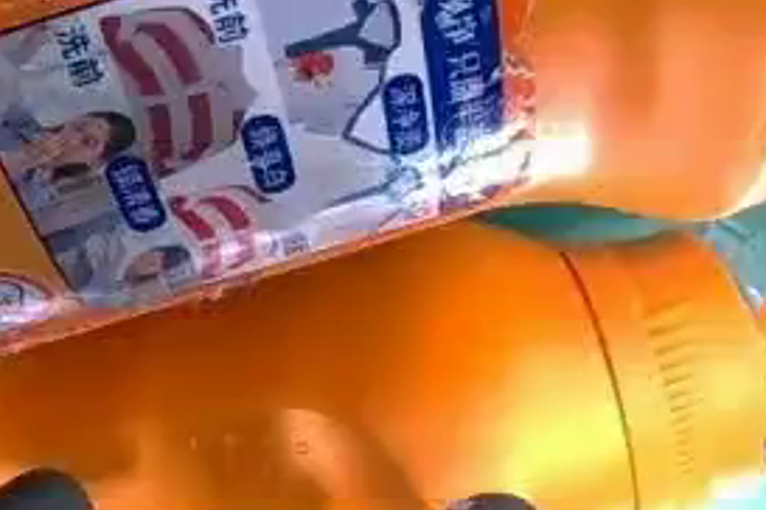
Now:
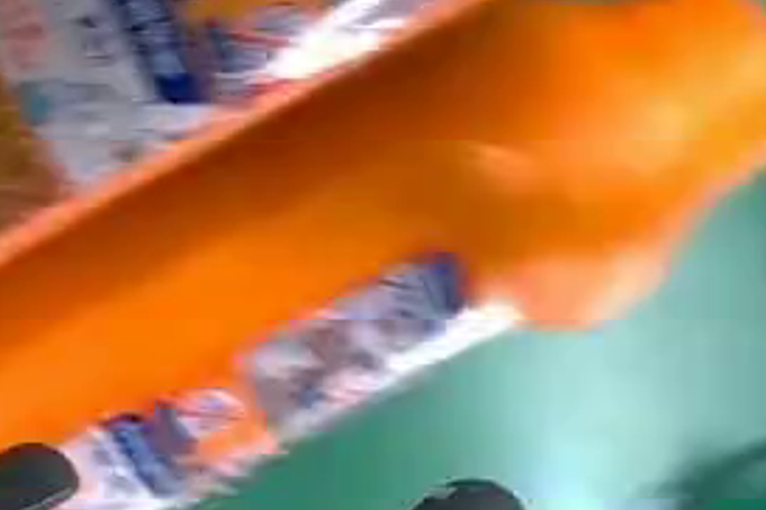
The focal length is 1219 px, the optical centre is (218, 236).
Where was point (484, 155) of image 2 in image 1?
[336, 418]
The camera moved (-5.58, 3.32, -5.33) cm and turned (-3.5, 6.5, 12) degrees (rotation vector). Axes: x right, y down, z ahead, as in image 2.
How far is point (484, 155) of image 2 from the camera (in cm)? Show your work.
Match in image 1: (336, 418)
Lens distortion: small
Corrected for the turn = (336, 418) rotated by (3.5, -6.5, -12) degrees = (225, 328)
Disparity in x = 225 − 484 = -259 px
Pixels from centre = 225 − 218 = 7 px
Depth = (focal length × move right − pixels from centre × move ahead) ÷ disparity = (1219 × (-5.58) − 7 × (-5.33)) ÷ (-259) = (-6802.02 − (-37.31)) ÷ (-259) = -6764.71 ÷ (-259) = 26.1 cm
